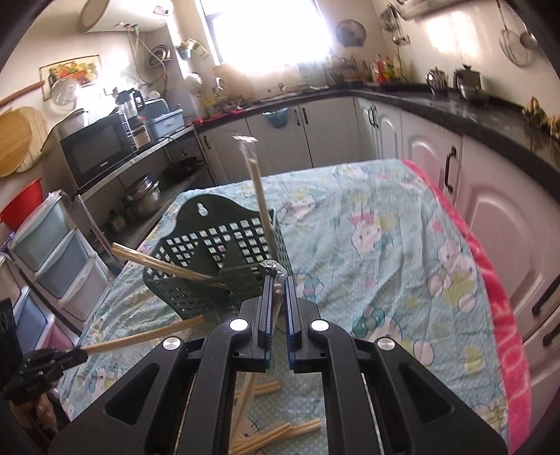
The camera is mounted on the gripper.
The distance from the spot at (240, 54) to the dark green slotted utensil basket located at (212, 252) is 2.23 m.
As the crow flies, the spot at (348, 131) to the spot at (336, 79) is 0.62 m.
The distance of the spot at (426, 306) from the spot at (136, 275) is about 0.57 m.
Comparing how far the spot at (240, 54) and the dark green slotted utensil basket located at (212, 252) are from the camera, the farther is the spot at (240, 54).
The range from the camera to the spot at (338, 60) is 1.43 m.
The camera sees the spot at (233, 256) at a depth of 0.25 m.
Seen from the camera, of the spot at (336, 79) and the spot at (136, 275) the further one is the spot at (336, 79).
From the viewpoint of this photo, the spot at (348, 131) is 1.44 m away.
